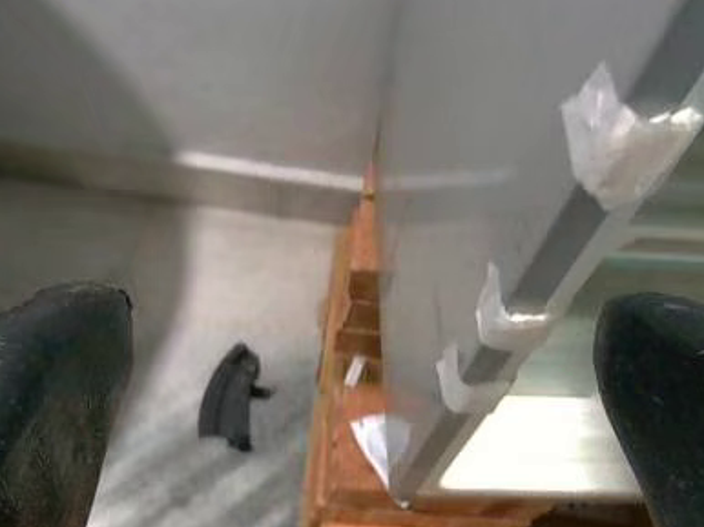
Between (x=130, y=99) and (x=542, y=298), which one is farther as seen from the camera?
(x=130, y=99)

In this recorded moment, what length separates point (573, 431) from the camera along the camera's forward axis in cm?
60.7

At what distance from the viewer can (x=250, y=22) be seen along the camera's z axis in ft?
2.43

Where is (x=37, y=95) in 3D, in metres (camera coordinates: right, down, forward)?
(-0.362, -0.193, 0.832)

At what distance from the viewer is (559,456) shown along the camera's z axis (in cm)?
59.6

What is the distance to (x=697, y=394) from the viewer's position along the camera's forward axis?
7.7 centimetres

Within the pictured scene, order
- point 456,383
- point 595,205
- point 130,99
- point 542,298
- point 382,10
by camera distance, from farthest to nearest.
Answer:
point 130,99, point 382,10, point 456,383, point 542,298, point 595,205

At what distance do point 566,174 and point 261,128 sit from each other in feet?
2.06

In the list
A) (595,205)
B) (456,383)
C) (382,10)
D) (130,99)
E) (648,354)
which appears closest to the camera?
(648,354)

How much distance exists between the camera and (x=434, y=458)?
0.51 meters

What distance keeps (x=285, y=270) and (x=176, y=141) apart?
207 mm

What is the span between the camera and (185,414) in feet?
2.71

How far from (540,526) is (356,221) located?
1.247ft

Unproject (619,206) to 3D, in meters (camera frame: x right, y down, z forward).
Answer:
(0.093, -0.020, 0.260)

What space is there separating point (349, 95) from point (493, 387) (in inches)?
19.33

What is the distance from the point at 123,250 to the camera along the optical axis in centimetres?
90.9

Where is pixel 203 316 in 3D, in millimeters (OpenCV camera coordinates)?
(-180, 64, 883)

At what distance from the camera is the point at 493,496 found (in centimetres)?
58.9

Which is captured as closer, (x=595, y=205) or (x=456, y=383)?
(x=595, y=205)

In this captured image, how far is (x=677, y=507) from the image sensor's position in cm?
8.2

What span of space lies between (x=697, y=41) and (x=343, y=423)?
502 mm

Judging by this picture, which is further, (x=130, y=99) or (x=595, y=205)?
(x=130, y=99)
